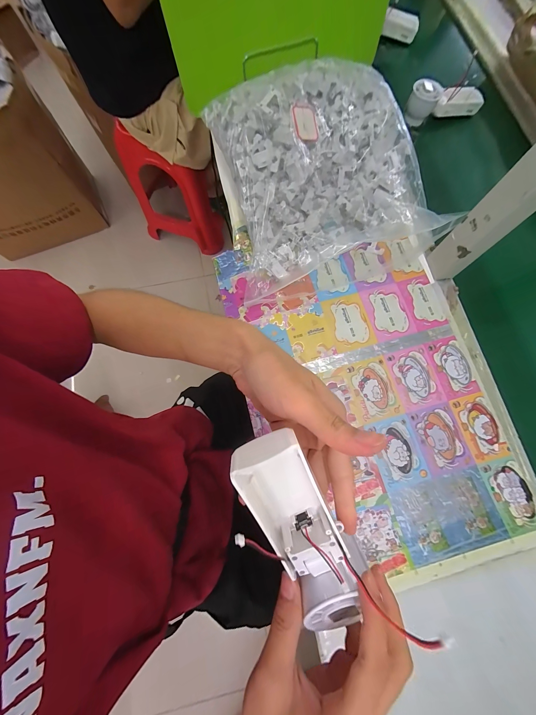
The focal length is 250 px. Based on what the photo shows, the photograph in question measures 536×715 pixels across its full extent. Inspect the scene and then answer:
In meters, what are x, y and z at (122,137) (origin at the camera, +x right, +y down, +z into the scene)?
(-0.538, -0.812, 0.936)

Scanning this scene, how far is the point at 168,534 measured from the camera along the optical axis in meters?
0.33

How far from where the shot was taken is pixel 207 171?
3.208 feet

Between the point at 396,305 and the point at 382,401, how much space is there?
0.516ft

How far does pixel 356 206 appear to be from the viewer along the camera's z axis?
429mm

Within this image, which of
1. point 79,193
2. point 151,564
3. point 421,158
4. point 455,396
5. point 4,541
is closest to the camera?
point 4,541

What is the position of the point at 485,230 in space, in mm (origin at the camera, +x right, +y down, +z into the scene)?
(280, -164, 327)

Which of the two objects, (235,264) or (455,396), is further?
(235,264)

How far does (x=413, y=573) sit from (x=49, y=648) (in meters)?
0.38

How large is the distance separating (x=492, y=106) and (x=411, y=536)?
36.49 inches

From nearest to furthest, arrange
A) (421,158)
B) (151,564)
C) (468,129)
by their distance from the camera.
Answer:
(151,564) → (468,129) → (421,158)

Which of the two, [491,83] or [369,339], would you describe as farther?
[491,83]

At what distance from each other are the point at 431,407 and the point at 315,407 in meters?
0.31

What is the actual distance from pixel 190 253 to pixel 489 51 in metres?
1.22

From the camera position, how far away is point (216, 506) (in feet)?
1.45

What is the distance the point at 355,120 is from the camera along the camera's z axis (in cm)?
39.5

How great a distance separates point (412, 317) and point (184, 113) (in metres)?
0.87

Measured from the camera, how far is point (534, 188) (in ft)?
0.88

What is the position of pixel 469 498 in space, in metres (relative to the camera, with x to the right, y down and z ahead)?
(0.273, 0.191, 0.344)

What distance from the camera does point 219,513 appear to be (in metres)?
0.44

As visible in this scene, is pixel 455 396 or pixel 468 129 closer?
pixel 455 396

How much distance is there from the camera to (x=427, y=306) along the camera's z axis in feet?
1.34

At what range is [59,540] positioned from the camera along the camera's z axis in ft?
0.69
